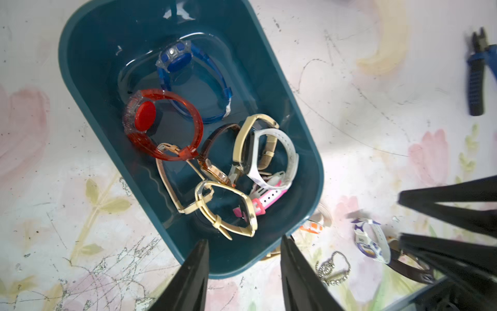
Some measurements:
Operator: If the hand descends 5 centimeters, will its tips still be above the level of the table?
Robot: yes
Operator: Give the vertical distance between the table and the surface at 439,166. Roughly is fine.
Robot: 0 centimeters
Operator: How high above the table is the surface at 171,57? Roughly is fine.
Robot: 4 centimeters
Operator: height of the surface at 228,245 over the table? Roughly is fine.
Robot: 4 centimeters
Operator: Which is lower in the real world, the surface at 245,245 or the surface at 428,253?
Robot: the surface at 245,245
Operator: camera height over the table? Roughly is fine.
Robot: 22 centimeters
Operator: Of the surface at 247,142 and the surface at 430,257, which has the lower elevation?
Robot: the surface at 247,142
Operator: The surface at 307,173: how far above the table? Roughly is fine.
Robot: 5 centimeters
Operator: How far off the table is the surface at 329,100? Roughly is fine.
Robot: 0 centimeters
